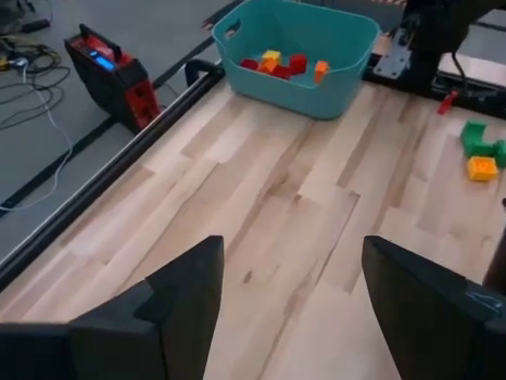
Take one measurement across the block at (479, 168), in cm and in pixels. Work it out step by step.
Physical size ~ 4.1 cm
Edges: (468, 168), (496, 168)
Size in pixels = 496 - 468 = 28 px
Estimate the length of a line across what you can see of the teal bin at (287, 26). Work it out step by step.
Physical size ~ 28.3 cm
Edges: (214, 27), (361, 74)
Size in pixels = sqrt((361 - 214)**2 + (74 - 27)**2) = 154 px
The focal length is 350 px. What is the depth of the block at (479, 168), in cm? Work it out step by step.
Distance from the camera = focal length * physical size / size in pixels = 350 * 4.1 / 28 = 51.2 cm
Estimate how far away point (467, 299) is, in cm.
6.6
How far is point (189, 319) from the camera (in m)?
0.074
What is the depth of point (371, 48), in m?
0.586
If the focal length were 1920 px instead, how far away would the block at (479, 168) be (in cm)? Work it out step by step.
Distance from the camera = focal length * physical size / size in pixels = 1920 * 4.1 / 28 = 281.1 cm
